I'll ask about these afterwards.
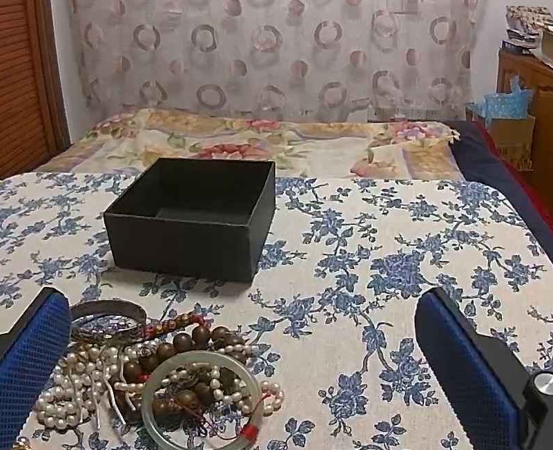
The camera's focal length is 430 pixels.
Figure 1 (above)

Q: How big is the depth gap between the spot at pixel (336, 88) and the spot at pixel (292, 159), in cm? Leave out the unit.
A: 87
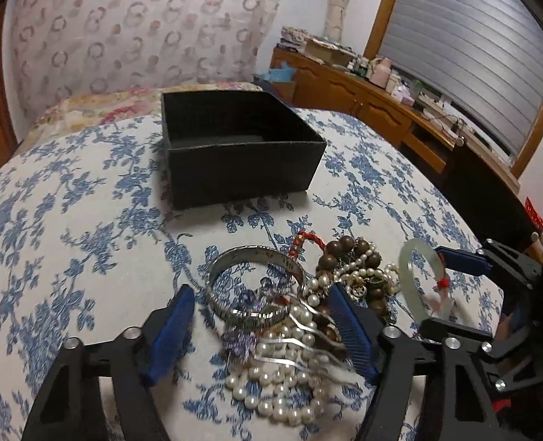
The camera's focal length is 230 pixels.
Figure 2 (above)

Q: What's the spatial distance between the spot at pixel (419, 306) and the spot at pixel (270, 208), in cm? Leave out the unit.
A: 14
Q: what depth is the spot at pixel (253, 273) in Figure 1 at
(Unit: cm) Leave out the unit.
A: 35
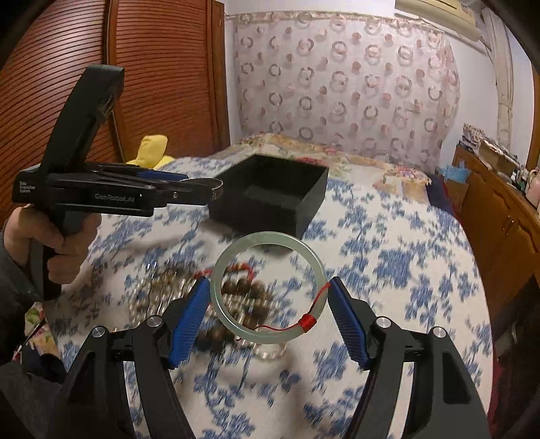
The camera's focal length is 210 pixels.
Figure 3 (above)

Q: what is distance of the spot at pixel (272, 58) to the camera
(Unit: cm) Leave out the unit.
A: 159
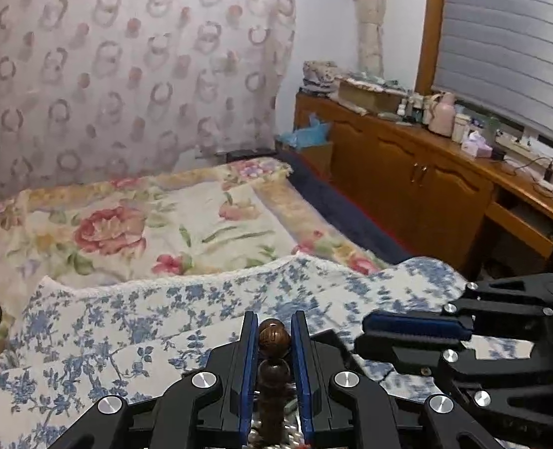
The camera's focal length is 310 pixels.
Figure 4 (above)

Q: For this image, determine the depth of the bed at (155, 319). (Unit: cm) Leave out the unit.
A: 59
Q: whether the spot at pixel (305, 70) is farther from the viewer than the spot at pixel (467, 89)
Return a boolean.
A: true
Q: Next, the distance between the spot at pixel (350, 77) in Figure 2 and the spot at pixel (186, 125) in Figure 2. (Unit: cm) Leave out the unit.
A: 151
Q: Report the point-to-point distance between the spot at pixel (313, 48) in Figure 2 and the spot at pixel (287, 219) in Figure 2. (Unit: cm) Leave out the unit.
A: 190
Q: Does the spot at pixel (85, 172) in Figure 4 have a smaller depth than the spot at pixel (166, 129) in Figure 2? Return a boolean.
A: false
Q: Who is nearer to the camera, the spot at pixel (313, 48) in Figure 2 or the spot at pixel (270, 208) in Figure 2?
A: spot at pixel (270, 208) in Figure 2
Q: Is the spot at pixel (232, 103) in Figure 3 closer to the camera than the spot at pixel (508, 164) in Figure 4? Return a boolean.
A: false
